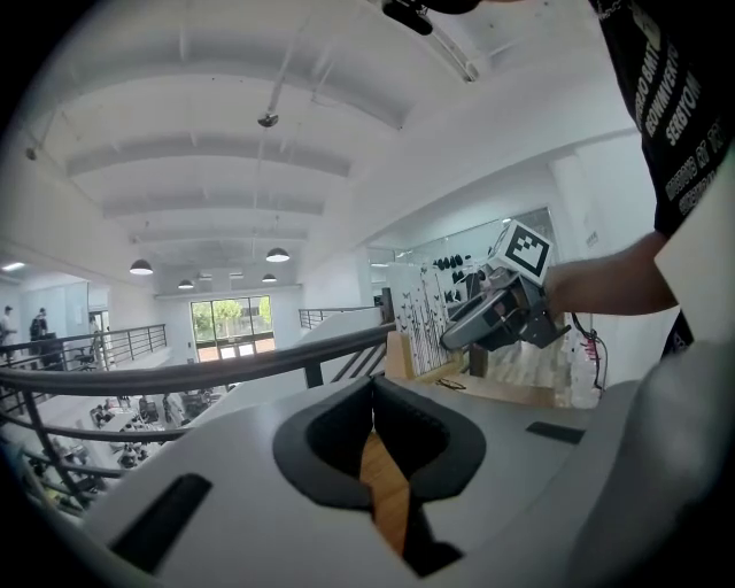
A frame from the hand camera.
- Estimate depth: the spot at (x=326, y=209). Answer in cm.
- 402 cm.
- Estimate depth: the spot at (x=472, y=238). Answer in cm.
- 320 cm.
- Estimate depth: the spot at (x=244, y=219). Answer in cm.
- 377 cm.
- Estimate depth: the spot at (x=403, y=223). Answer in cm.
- 249 cm.
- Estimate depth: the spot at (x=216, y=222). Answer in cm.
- 344 cm.
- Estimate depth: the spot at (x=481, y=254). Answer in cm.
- 309 cm.
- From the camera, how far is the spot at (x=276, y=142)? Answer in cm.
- 211 cm.
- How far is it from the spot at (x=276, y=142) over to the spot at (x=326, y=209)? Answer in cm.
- 200 cm.
